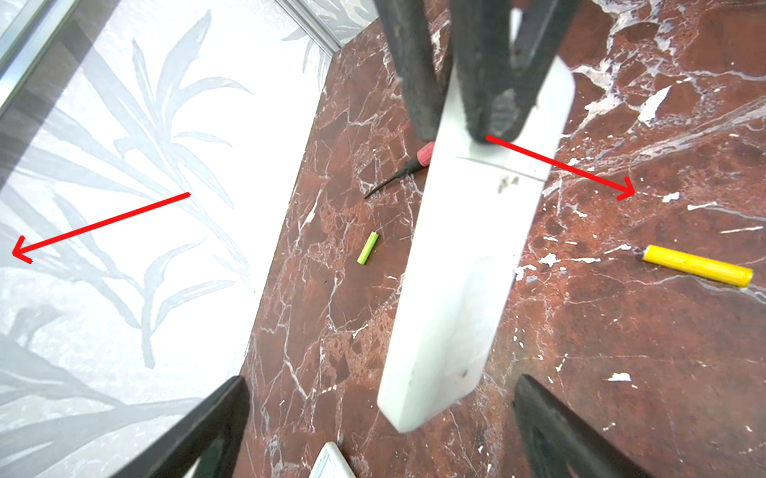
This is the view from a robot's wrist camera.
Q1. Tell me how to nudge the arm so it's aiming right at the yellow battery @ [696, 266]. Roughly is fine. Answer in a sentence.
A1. Translate 187 mm right and 3 mm up.

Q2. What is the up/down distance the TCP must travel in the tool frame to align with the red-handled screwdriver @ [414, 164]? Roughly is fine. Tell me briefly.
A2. Should be 13 mm up.

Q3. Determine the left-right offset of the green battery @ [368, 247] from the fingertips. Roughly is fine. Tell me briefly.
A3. Approximately 14 mm left.

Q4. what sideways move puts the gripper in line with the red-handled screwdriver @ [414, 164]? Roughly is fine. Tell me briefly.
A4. For the red-handled screwdriver @ [414, 164]: 45 mm right.

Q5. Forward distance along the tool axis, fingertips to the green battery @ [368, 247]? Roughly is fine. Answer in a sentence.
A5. The green battery @ [368, 247] is 250 mm ahead.

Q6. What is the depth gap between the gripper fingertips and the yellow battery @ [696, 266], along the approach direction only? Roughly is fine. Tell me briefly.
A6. Roughly 71 mm.

